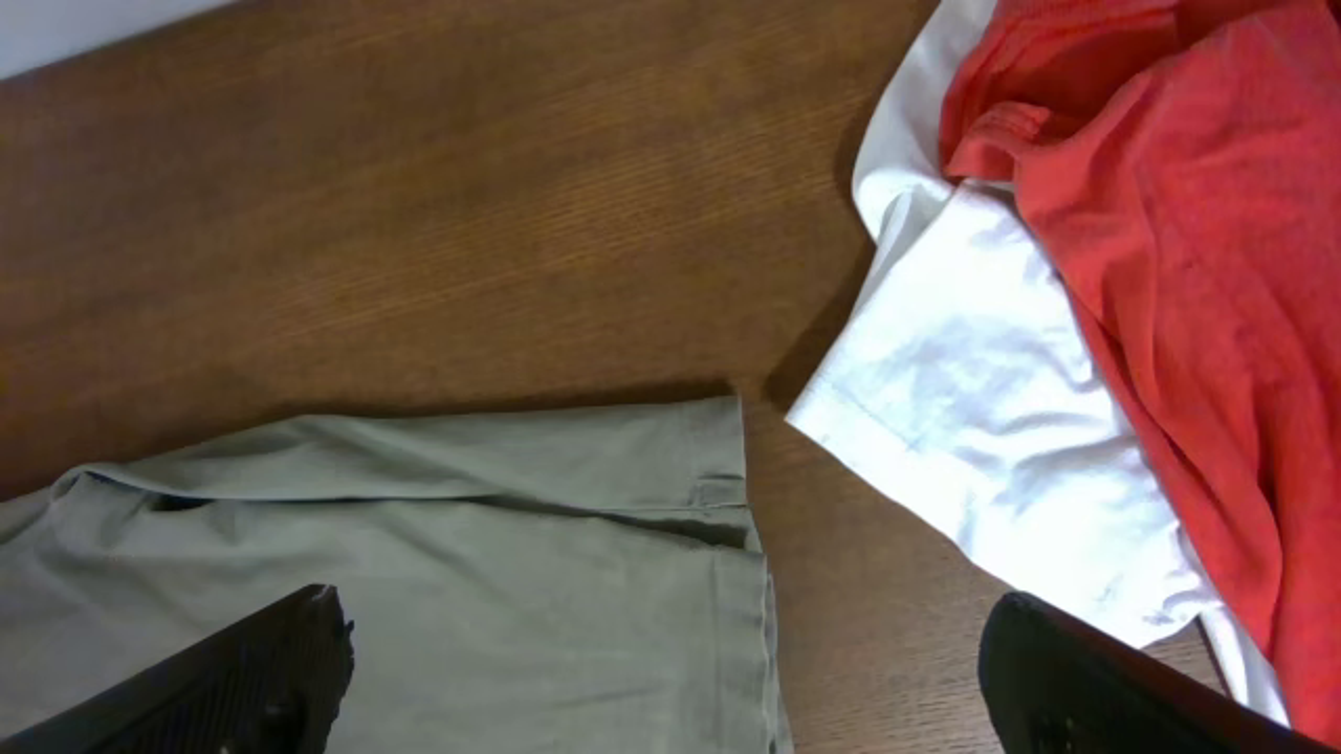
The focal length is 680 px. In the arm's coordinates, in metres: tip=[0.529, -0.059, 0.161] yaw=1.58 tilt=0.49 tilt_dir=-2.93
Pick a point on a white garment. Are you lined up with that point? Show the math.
White garment: at (985, 419)
Going straight down, the gripper lands at: (712, 488)
Gap right in the picture: about 0.094 m
Gap up in the picture: about 0.026 m
Picture right, in the arm's axes = (cos(yaw), sin(yaw)) = (cos(1.58), sin(1.58)) = (-0.009, 1.000)
Picture up, in the arm's axes = (-sin(yaw), cos(yaw)) = (-1.000, -0.009)
Move = gap right * picture right + gap up * picture up = 0.094 * (-0.009, 1.000) + 0.026 * (-1.000, -0.009) = (-0.027, 0.094) m
New position = tip + move = (0.529, -0.059) + (-0.027, 0.094) = (0.502, 0.035) m
Distance to move = sqrt((-0.027)^2 + 0.094^2) = 0.098 m
Lined up (within 0.02 m)? 0.098 >= 0.02, so no
